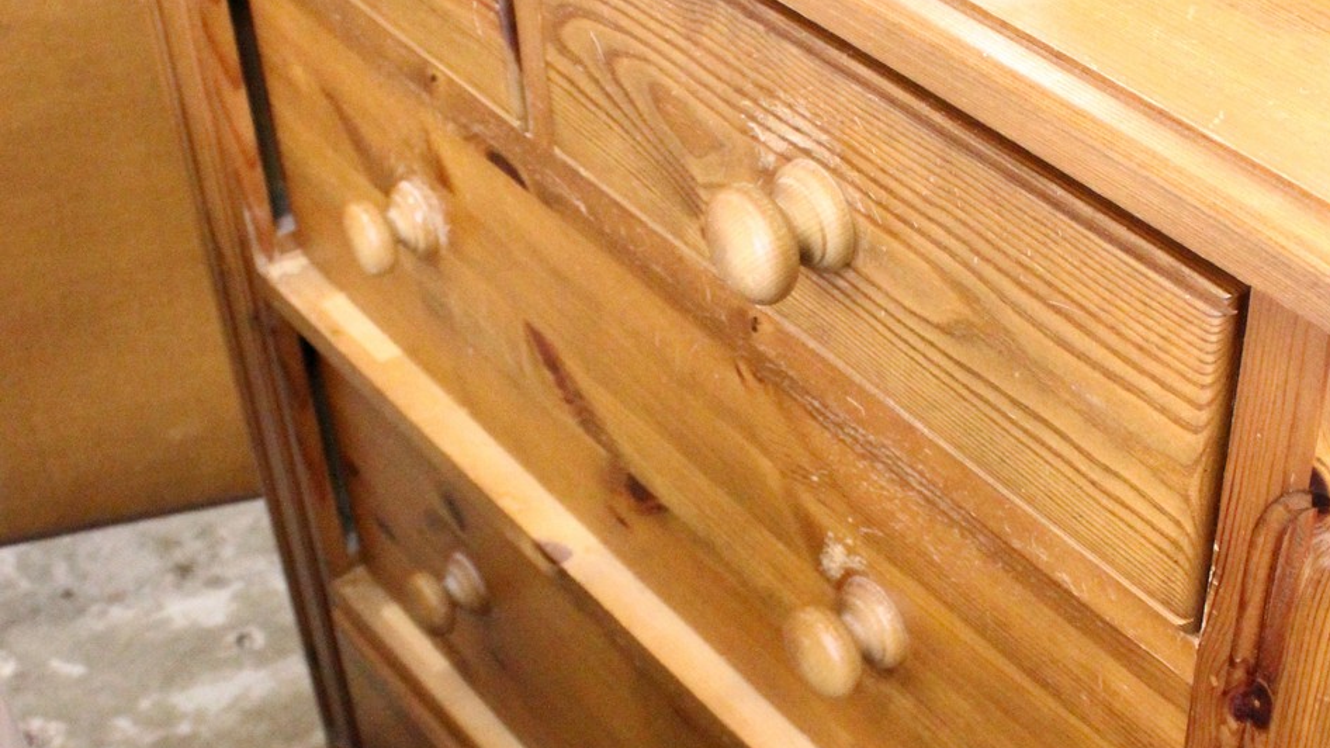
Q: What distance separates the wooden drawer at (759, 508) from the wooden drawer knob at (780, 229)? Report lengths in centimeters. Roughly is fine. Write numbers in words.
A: twenty-four centimetres
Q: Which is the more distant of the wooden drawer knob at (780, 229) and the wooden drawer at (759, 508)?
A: the wooden drawer
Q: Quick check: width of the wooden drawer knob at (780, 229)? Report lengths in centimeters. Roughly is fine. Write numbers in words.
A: four centimetres
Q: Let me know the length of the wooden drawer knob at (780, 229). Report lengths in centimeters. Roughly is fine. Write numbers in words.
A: six centimetres
